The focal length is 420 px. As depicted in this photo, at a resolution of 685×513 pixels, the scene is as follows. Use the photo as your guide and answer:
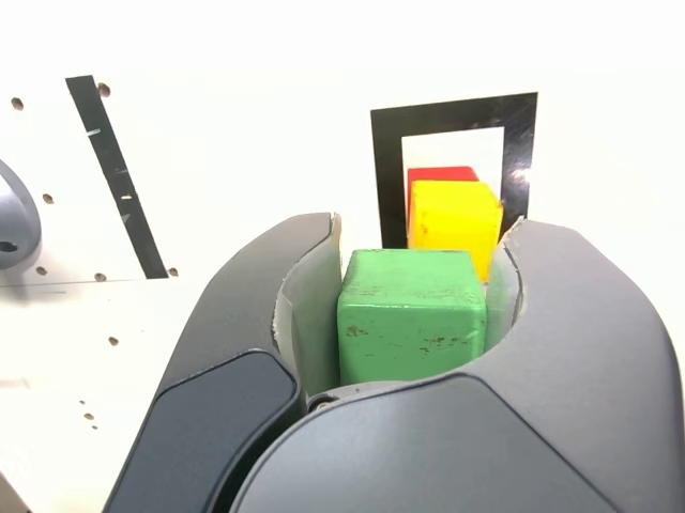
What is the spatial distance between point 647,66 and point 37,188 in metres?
0.402

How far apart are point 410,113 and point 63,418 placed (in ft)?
1.488

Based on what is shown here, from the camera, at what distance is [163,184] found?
29.1 centimetres

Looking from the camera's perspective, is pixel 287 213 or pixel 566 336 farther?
pixel 287 213

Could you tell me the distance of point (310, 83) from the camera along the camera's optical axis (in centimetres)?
25.0

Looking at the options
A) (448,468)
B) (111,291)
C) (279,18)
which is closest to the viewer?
(448,468)

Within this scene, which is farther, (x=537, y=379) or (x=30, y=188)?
(x=30, y=188)

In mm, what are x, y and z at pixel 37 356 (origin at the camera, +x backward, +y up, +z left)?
(-389, -94, 284)

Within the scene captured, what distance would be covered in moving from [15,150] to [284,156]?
0.193m

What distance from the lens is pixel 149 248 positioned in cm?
31.8

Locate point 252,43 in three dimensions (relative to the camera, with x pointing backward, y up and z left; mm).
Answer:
(-242, 125, 51)

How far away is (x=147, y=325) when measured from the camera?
356 millimetres

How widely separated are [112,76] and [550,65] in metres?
0.262

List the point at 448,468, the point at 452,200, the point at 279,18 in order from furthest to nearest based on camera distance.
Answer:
the point at 279,18 > the point at 452,200 > the point at 448,468

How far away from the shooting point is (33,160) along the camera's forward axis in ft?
0.962

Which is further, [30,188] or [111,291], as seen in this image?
[111,291]

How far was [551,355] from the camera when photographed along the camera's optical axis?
64 millimetres

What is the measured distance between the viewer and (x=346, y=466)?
5.4cm

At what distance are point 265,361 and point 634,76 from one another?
0.871ft

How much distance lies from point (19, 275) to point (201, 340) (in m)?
0.358

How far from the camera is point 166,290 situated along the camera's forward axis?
0.335m

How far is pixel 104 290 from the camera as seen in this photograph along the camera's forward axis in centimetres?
34.2

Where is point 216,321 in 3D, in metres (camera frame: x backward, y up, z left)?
(-0.083, -0.013, 0.024)
